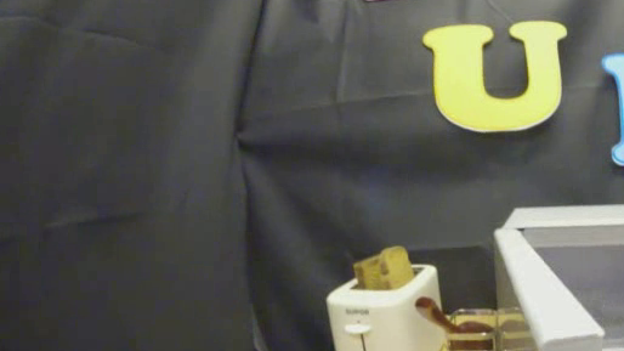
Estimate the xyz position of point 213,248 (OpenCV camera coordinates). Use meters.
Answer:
(-0.243, 0.176, 0.890)

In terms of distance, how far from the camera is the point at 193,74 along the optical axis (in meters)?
0.917

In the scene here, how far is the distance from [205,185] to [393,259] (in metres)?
0.508

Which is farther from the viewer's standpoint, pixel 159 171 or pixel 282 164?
pixel 282 164

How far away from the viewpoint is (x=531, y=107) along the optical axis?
768mm

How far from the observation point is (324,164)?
3.139 feet

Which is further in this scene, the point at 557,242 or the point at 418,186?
the point at 418,186

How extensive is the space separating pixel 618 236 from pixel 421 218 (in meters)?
0.505

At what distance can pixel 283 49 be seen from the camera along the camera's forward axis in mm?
1059

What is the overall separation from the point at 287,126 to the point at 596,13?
0.855 m

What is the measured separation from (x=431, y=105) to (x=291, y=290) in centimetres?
62.1

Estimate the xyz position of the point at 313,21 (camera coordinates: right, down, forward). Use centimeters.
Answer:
(-3.9, -49.5, 105.3)

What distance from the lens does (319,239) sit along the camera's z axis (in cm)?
95.3

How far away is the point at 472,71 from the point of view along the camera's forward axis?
2.747 ft

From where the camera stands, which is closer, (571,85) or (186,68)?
(571,85)

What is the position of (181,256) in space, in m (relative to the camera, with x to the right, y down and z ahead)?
(-0.301, 0.178, 0.814)

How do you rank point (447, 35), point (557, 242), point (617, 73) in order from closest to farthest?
point (557, 242)
point (617, 73)
point (447, 35)

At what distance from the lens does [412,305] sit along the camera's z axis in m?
0.529

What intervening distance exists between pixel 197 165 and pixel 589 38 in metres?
0.991

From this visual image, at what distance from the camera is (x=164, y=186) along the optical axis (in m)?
0.817

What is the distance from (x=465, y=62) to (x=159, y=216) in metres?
0.784

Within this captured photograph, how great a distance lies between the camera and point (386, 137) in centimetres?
90.2

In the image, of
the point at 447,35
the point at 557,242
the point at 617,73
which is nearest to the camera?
the point at 557,242
